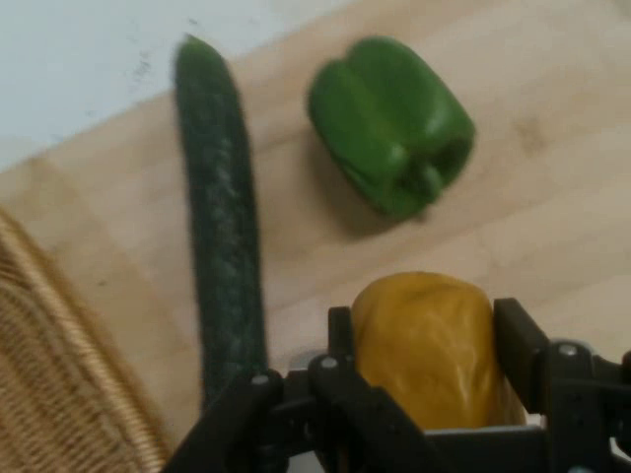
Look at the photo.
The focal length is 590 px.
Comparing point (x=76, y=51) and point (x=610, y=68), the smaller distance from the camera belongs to point (x=610, y=68).
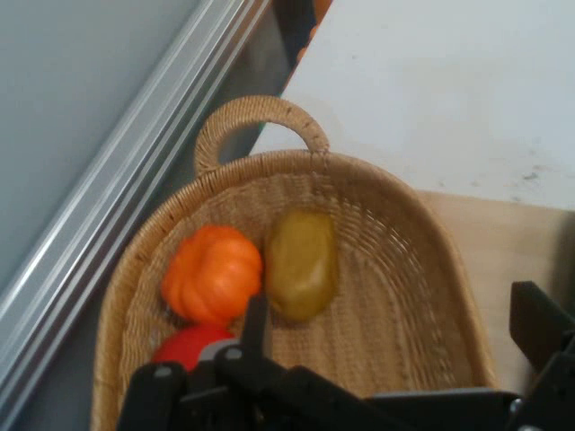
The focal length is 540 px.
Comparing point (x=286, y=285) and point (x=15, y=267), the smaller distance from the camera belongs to point (x=286, y=285).
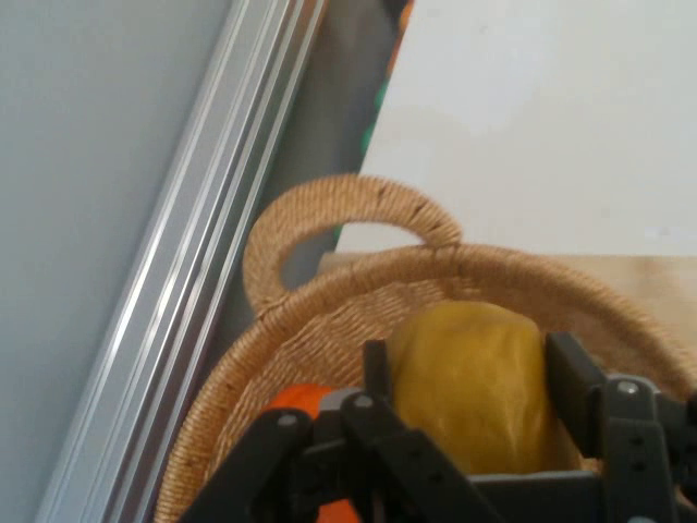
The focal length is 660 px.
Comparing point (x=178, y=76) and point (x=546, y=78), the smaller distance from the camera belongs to point (x=546, y=78).
